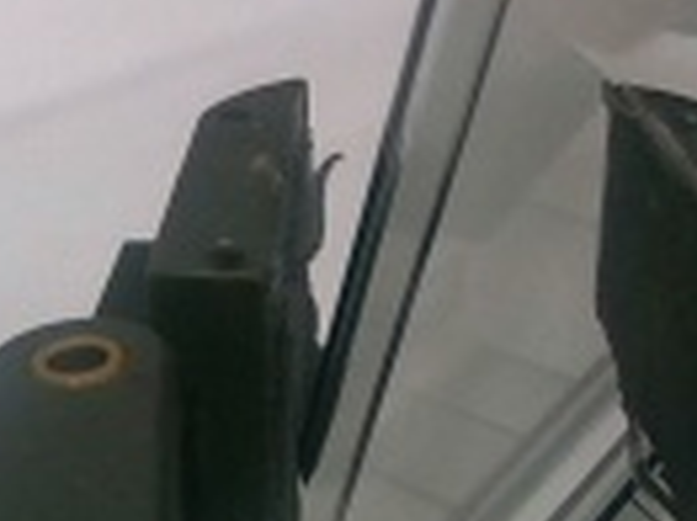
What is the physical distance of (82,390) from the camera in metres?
0.07

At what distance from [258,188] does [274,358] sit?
0.02 m

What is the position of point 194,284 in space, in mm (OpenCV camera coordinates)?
(-11, 2, 81)

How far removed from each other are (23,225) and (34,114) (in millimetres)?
35

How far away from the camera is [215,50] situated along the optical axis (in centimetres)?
30.9

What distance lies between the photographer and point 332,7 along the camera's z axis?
0.34 m

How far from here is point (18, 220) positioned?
242mm

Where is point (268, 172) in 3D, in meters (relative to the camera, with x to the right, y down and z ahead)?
(-0.007, -0.007, 0.096)

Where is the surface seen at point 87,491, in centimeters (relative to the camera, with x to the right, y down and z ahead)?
(-1.4, 1.3, 6.4)

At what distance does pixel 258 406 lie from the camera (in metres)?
0.08

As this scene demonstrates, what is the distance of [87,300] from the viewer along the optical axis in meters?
0.23

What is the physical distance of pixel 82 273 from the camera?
0.785 feet

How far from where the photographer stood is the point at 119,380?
0.07 meters

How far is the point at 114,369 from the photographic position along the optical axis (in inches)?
2.92
